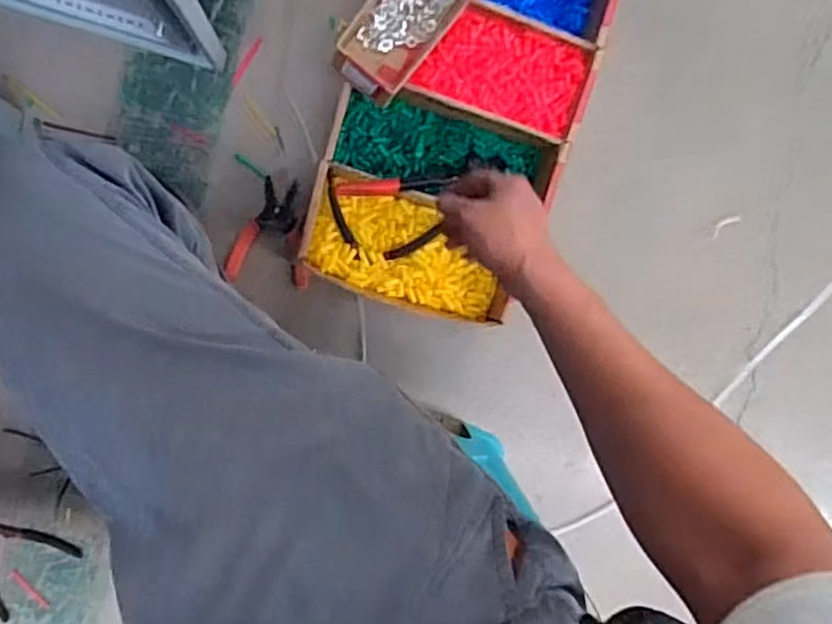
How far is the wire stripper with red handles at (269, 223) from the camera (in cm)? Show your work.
Endpoints: (273, 180), (228, 279)
Physical size ≈ 15.2 cm
Size in pixels = sqrt((273 - 228)^2 + (279 - 180)^2) = 109 px
Focal length ≈ 670 px
Depth = focal length * physical size / size in pixels = 670 * 15.2 / 109 = 93.4 cm
